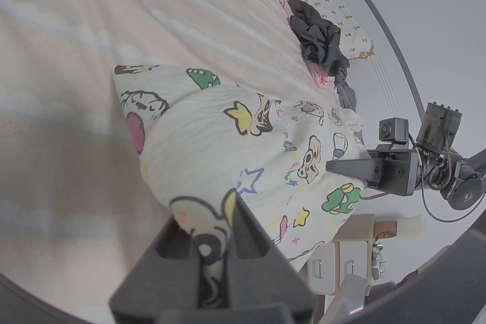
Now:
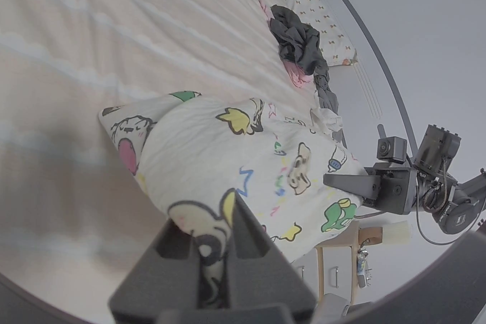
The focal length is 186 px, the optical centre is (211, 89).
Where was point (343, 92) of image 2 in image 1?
[361, 87]
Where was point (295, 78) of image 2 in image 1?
[318, 79]
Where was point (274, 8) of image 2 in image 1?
[291, 2]
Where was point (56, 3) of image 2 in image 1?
[68, 39]
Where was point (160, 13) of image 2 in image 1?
[189, 31]
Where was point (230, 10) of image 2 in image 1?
[254, 14]
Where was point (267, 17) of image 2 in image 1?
[287, 14]
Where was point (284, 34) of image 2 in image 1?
[306, 33]
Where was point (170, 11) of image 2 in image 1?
[198, 27]
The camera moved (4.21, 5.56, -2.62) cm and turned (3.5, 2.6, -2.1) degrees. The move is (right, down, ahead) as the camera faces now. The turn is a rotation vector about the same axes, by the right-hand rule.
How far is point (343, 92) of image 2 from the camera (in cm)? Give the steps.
Same point in image 1: (361, 87)
Lens distortion: too large to triangulate
Depth ≈ 109.5 cm
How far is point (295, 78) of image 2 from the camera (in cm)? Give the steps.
Same point in image 1: (318, 79)
Lens distortion: too large to triangulate
Depth ≈ 64.4 cm
